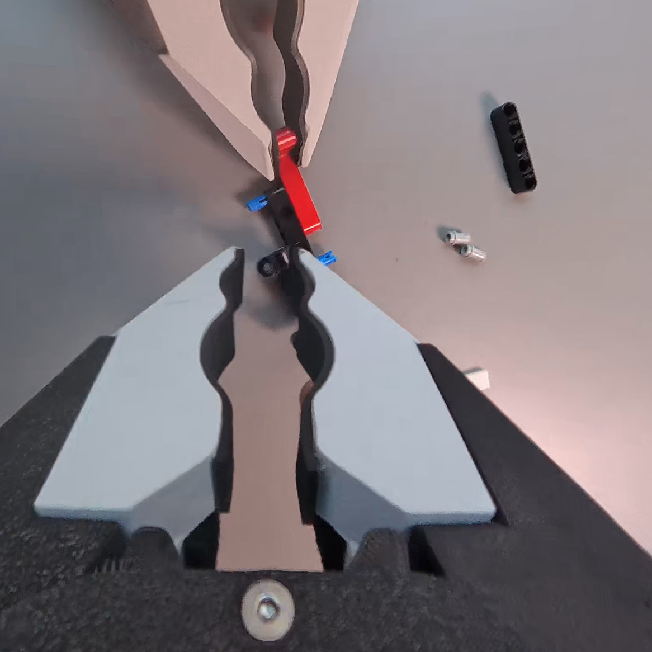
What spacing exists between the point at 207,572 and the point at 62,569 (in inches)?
0.74

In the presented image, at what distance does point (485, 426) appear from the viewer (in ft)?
0.268

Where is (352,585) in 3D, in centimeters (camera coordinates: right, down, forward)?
(0.2, 2.9, 5.5)

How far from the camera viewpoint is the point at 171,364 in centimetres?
8.6

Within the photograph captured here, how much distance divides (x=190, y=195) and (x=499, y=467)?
14.4cm

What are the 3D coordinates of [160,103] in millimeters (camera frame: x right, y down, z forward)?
(-65, -87, 162)

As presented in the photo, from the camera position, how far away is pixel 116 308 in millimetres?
167

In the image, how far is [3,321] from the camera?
155mm

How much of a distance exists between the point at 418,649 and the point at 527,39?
236 mm

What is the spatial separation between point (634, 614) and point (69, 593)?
66 mm

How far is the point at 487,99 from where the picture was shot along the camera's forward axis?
0.202 meters

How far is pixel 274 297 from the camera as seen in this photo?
185mm

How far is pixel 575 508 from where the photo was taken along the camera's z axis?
0.234ft

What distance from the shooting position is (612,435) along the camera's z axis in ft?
0.801

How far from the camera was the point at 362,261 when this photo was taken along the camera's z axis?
19.5cm

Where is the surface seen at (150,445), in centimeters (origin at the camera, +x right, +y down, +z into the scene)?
(-2.9, 1.9, 7.1)
